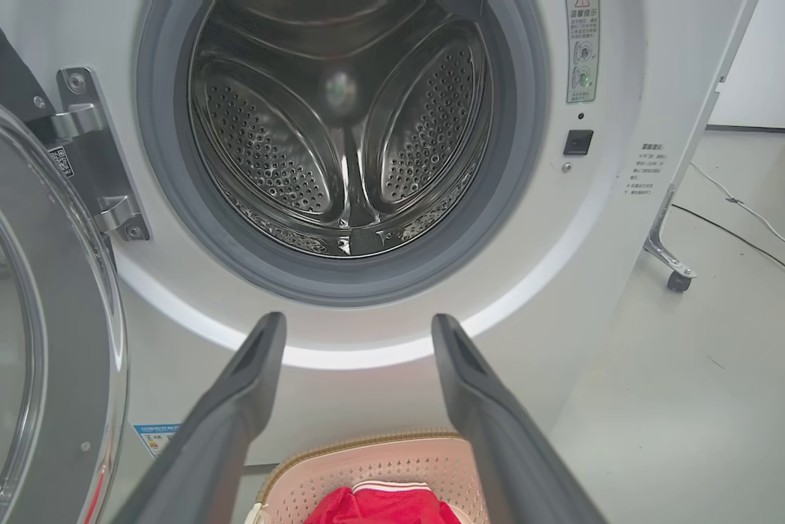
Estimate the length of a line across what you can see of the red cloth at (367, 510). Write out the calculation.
True span ≈ 16.0 cm
Edges: (313, 510), (451, 510)
Span in the image = 451 − 313 = 138 px
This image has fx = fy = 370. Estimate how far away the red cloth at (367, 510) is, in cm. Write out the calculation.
Depth = focal length × true span ÷ span in the image = 370 × 16.0 ÷ 138 = 42.9 cm
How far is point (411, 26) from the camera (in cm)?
48.2
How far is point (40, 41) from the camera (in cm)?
23.0
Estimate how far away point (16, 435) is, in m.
0.195
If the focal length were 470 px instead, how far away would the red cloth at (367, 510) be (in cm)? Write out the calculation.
Depth = focal length × true span ÷ span in the image = 470 × 16.0 ÷ 138 = 54.5 cm
